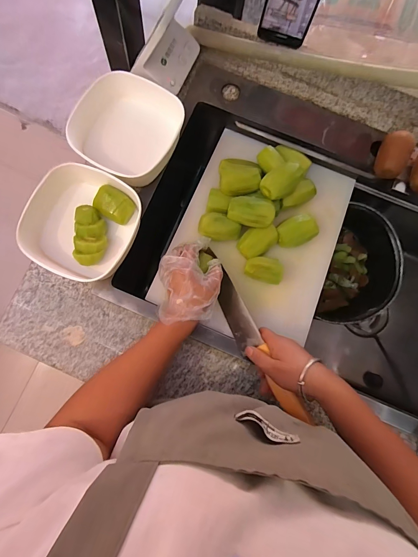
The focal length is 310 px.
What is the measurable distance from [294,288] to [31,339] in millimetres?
436

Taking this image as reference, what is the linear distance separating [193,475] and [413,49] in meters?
1.12

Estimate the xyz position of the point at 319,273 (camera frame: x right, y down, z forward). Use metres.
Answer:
(0.186, -0.011, 0.539)

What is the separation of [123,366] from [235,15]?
594 millimetres

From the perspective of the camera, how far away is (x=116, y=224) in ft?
1.57

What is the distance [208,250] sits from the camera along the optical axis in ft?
1.64

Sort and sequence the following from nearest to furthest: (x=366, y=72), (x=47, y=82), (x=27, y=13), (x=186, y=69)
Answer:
(x=366, y=72) < (x=186, y=69) < (x=47, y=82) < (x=27, y=13)

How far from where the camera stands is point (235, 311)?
18.88 inches

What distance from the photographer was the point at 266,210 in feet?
1.58

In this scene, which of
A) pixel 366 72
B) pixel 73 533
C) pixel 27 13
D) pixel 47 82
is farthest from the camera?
pixel 27 13

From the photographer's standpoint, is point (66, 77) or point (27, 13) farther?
point (27, 13)

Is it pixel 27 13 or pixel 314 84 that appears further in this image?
pixel 27 13

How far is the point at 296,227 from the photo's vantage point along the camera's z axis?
0.52 m

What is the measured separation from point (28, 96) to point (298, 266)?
1.45m

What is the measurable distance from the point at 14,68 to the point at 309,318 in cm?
159.3

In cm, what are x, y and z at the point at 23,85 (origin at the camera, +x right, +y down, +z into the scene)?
(-81.9, -85.7, 126.7)

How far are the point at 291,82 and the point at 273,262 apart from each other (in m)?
0.34

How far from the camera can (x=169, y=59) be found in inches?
19.50

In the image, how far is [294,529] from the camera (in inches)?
7.80

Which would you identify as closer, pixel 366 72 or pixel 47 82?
pixel 366 72

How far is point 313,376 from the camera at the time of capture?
39.2cm

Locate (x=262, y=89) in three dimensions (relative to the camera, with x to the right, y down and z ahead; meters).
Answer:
(0.093, -0.336, 0.539)

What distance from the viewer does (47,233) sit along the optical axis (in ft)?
1.53
